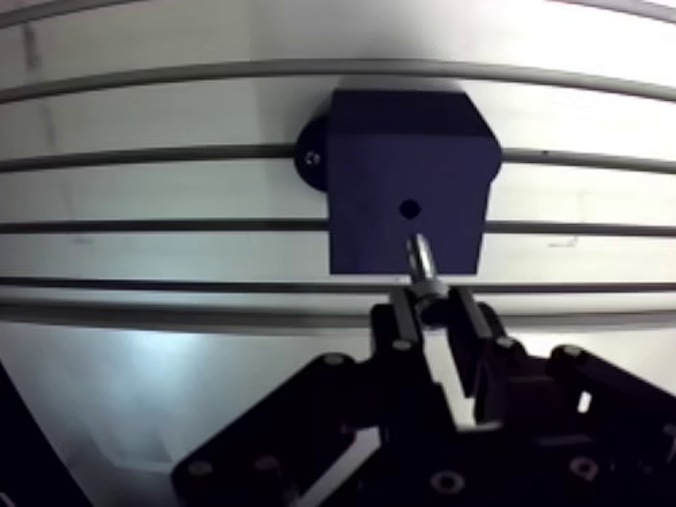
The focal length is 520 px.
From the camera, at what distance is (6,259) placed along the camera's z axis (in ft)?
1.135

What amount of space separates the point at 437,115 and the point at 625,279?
21.2cm

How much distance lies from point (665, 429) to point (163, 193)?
0.295 metres

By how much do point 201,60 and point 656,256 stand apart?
333 mm

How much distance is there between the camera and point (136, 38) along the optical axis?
0.843 feet

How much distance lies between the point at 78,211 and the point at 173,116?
102 millimetres

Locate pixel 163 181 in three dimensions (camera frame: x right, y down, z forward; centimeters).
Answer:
(-10.8, -4.5, 30.8)

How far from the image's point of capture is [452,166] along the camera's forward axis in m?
0.223

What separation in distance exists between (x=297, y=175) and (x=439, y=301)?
0.158 meters

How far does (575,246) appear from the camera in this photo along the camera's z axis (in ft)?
1.070

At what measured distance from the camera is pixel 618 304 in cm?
35.6

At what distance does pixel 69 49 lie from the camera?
0.848ft

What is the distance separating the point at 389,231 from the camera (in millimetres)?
242

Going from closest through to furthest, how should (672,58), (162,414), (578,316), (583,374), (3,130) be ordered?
(583,374), (672,58), (3,130), (578,316), (162,414)

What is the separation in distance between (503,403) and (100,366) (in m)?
0.368

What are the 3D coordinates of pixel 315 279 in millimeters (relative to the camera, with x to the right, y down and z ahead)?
(-15, 18, 347)

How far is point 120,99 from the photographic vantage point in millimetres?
276

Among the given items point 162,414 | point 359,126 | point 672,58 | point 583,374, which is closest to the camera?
point 583,374

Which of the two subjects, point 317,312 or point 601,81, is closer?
point 601,81

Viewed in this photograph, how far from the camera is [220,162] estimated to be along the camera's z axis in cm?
30.1

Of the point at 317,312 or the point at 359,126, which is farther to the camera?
the point at 317,312

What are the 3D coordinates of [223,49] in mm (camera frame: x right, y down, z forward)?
(-62, -111, 262)
